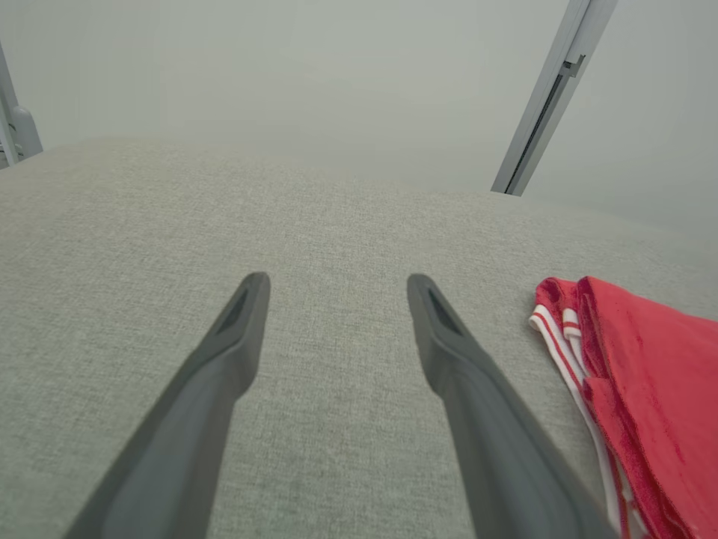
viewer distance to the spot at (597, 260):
31.4 cm.
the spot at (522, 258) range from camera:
29.5 cm.
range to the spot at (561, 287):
23.0 cm.
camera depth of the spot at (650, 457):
14.6 cm.
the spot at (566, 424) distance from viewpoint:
18.5 cm.
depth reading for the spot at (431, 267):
26.5 cm.
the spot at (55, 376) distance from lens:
16.1 cm.
